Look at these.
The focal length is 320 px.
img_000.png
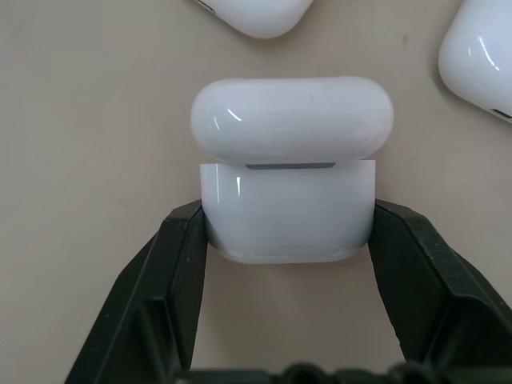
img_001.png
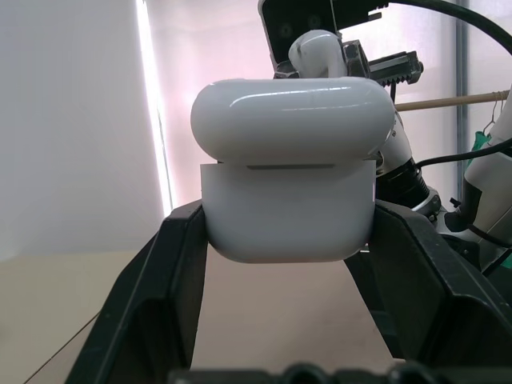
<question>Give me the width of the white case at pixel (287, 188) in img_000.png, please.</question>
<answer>It's about 4.7 cm across.</answer>
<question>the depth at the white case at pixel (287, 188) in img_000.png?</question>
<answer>Approximately 8.4 cm.</answer>
